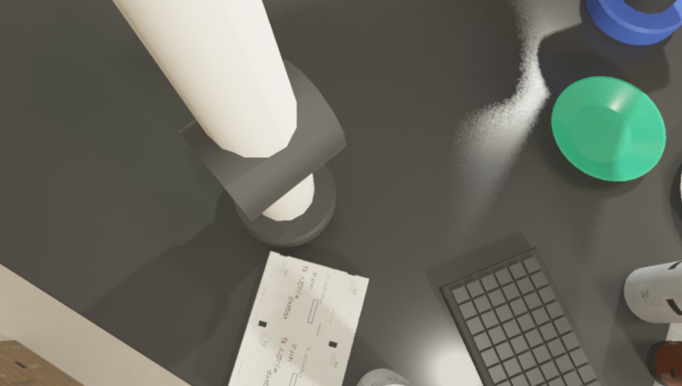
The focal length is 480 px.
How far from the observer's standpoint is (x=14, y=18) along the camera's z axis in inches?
26.71

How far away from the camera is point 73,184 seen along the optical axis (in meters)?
0.61

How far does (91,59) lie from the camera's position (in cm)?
66.3

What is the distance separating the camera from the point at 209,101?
0.30m

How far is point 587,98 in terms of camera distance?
64.8 centimetres

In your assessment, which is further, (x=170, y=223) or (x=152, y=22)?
(x=170, y=223)

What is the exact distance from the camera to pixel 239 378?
53.3 centimetres

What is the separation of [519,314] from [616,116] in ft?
1.00

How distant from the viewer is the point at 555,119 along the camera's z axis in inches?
24.66

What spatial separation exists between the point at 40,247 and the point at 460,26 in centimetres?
63.5

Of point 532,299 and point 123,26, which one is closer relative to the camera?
point 532,299

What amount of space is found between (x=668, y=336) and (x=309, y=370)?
1.413 ft

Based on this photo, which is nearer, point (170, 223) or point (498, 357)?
point (498, 357)

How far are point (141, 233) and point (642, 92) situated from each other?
67.7 centimetres

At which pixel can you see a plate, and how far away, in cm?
[608,128], 64.2 cm

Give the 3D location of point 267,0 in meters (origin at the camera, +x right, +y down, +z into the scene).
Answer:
(-0.106, -0.280, 0.693)

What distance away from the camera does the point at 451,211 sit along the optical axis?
61.3cm

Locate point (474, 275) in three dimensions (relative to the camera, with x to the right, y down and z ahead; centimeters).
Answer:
(16.1, 10.0, 57.7)
